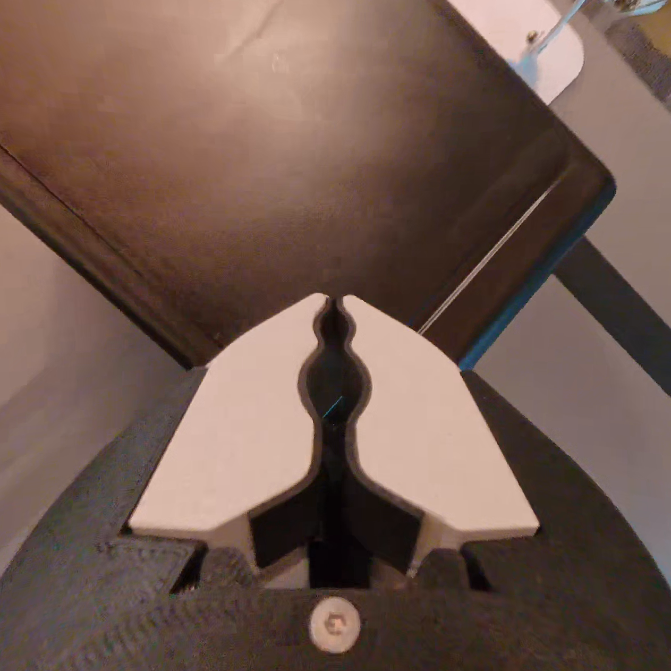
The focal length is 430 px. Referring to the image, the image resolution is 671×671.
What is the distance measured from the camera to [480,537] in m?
0.064

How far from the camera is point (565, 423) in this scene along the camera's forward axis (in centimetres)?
39.0

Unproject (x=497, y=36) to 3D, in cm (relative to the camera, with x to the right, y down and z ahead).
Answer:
(14.4, -26.6, 37.7)

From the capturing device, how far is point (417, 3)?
0.497 feet

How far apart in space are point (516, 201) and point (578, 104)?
0.328 m

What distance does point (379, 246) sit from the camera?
5.87 inches

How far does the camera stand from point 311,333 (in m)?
0.108

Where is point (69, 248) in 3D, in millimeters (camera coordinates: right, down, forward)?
(-85, -28, 137)

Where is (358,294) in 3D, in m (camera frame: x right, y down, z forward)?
(0.008, -0.015, 0.148)

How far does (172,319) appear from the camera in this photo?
0.140m

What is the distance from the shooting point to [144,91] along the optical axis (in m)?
0.139

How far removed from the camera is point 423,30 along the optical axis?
152mm

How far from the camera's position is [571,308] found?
0.390m
